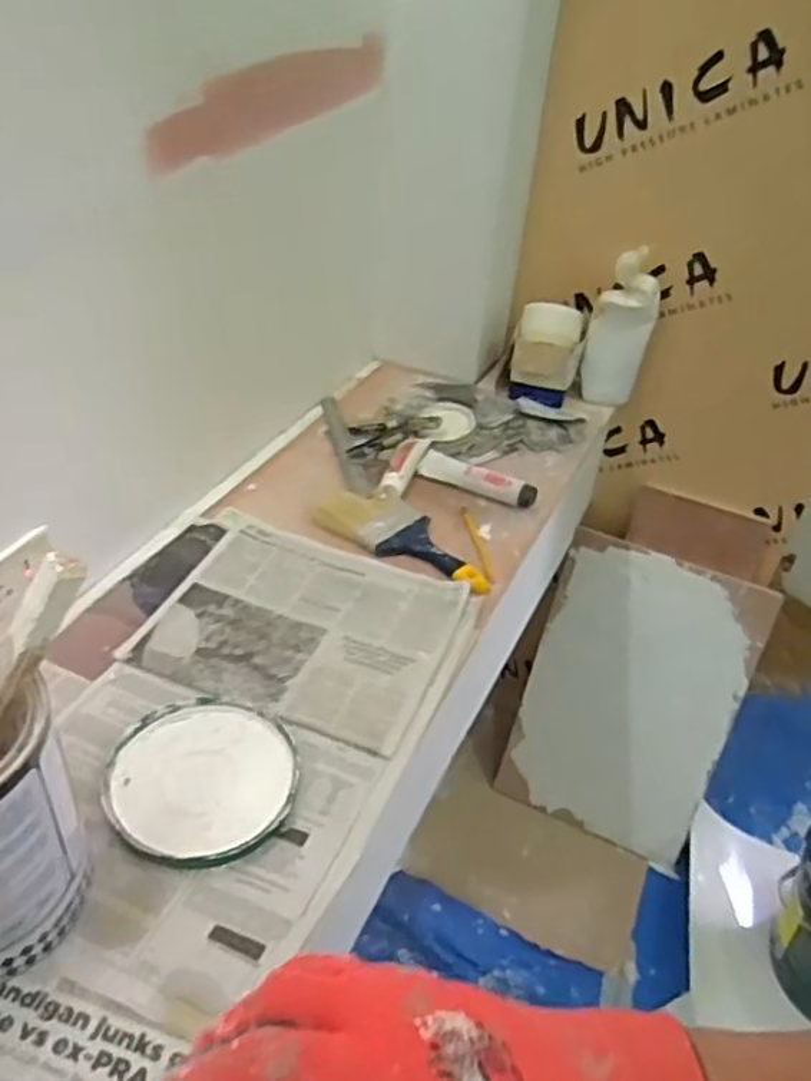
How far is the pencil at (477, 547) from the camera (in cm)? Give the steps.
Edges: (465, 508), (492, 585)
True size across the view ≈ 10.5 cm
Apparent size = √((492 - 465)² + (585 - 508)²) = 82 px
Focal length ≈ 820 px
Distance = focal length · true size / apparent size = 820 · 10.5 / 82 = 105.0 cm
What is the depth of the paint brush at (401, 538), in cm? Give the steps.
Edges: (322, 503), (490, 588)
True size across the view ≈ 24.0 cm
Apparent size = √((490 - 322)² + (588 - 503)²) = 188 px
Distance = focal length · true size / apparent size = 820 · 24.0 / 188 = 104.7 cm
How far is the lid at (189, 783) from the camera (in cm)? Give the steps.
Edges: (103, 780), (298, 780)
True size across the view ≈ 17.9 cm
Apparent size = 298 - 103 = 195 px
Distance = focal length · true size / apparent size = 820 · 17.9 / 195 = 75.3 cm
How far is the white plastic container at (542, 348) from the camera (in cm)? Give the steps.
Edges: (563, 304), (539, 403)
True size across the view ≈ 16.9 cm
Apparent size = √((563 - 539)² + (403 - 304)²) = 102 px
Distance = focal length · true size / apparent size = 820 · 16.9 / 102 = 135.9 cm
